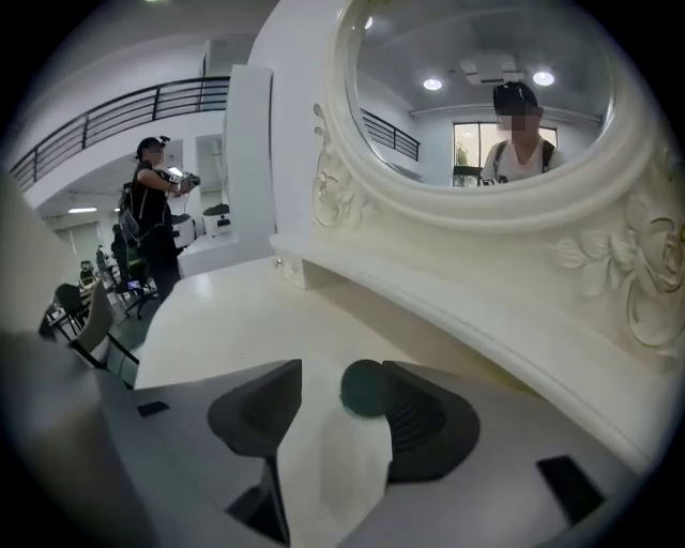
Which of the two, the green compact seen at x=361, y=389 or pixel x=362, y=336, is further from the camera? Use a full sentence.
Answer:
In terms of distance to the camera, between the green compact seen at x=361, y=389 and pixel x=362, y=336 the larger belongs to pixel x=362, y=336.
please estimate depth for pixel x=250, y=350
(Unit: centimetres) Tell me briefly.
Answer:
Along the camera's viewing axis, pixel x=250, y=350 is 18.0 cm out.
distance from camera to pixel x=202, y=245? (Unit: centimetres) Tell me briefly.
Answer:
The distance between the lens and pixel x=202, y=245 is 85.8 cm.
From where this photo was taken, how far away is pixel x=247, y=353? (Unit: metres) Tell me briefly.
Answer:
The z-distance from the camera to pixel x=247, y=353 is 0.175 m.
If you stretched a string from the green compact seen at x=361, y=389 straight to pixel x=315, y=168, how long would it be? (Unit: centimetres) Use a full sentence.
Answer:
The distance from the green compact seen at x=361, y=389 to pixel x=315, y=168 is 45.5 cm.
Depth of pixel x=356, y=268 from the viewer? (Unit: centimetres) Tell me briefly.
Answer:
Pixel x=356, y=268 lies at roughly 17.8 cm from the camera.
